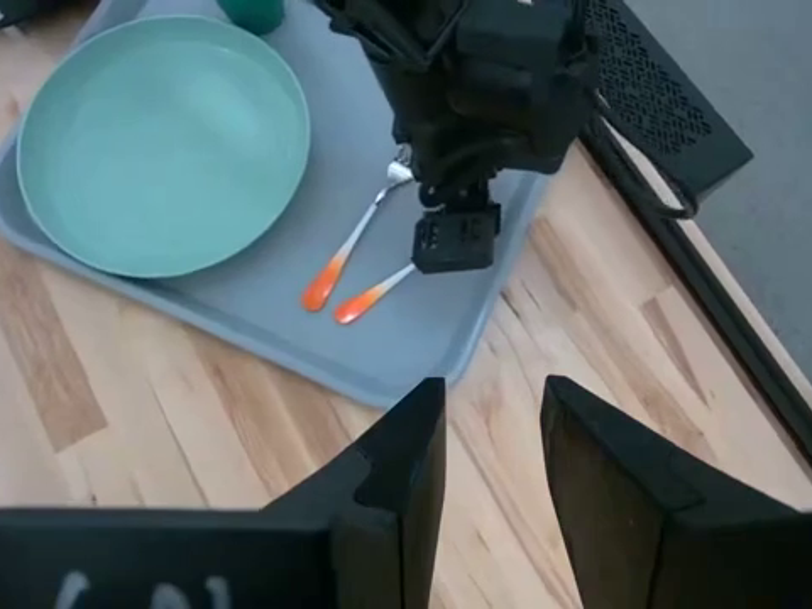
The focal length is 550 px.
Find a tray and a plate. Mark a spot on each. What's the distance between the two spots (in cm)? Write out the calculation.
Tray: pixel (408, 344), depth ≈ 47.7 cm
Plate: pixel (163, 151), depth ≈ 51.1 cm
Gap in the image plane ≈ 29.2 cm
Depth gap = 51.1 - 47.7 = 3.4 cm
Total distance = sqrt(gap in the image plane^2 + depth gap^2) = sqrt(29.2^2 + 3.4^2) = 29.4 cm
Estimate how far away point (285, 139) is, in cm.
51.7
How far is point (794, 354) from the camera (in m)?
1.381
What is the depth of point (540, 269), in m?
0.500
